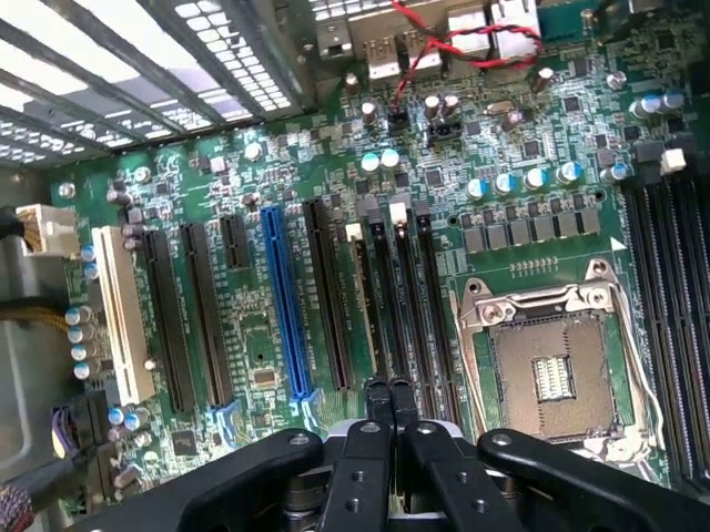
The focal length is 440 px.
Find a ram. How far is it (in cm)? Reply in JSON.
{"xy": [364, 306], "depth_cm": 20.5}
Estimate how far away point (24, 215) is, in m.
0.196
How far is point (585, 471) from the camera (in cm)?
8.8
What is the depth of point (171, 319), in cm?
21.3
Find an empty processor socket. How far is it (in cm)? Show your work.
Location: (556, 370)
Edges: (544, 319), (562, 441)
Apparent size = √((562 − 544)² + (441 − 319)²) = 123 px
Physical size ≈ 5.6 cm
Depth = focal length × physical size ÷ apparent size = 440 × 5.6 ÷ 123 = 20.0 cm
